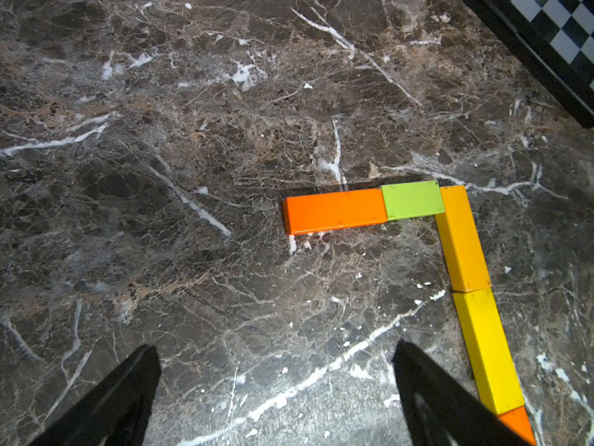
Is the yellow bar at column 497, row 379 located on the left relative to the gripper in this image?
No.
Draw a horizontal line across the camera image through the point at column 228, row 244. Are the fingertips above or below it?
Below.
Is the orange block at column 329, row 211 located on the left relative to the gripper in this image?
No.
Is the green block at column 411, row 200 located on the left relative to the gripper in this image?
No.
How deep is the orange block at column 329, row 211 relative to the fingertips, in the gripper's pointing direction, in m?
0.132 m.
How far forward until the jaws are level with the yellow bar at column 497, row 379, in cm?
7.0 cm.
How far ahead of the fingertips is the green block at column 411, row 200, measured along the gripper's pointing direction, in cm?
15.1 cm.
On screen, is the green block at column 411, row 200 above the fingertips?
Yes.
